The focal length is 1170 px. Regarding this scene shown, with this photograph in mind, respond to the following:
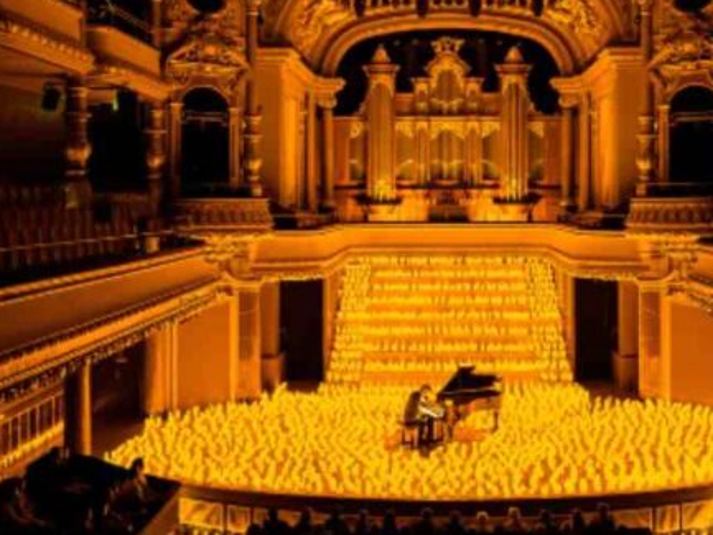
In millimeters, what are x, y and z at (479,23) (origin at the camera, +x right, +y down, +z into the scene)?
(2403, -4750, 22654)

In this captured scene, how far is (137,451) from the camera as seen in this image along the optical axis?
46.2ft

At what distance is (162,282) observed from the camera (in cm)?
1399

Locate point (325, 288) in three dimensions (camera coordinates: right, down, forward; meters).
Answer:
(-0.57, 0.39, 21.73)

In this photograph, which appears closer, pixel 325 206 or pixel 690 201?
pixel 690 201

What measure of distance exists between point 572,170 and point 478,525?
11817mm

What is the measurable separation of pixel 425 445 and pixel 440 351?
6.59 meters

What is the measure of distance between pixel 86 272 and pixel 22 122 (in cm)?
621

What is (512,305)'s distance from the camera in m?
21.9

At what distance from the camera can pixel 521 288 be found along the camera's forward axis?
2218 cm

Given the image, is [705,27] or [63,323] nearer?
[63,323]

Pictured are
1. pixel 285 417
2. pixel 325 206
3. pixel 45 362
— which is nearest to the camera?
pixel 45 362

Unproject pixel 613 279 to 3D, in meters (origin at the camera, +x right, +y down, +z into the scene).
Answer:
(4.14, 0.19, 18.66)

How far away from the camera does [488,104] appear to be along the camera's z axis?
22640mm

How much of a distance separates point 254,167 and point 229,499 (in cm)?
733

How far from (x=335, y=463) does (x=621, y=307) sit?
8.45 m

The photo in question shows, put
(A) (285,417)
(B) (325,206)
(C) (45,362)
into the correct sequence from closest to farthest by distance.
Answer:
(C) (45,362) < (A) (285,417) < (B) (325,206)

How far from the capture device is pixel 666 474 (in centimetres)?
1242

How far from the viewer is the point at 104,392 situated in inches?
727

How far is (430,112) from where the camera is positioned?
2269 cm

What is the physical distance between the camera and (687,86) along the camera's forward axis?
1814cm

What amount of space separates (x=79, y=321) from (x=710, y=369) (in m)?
10.5

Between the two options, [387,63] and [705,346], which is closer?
[705,346]
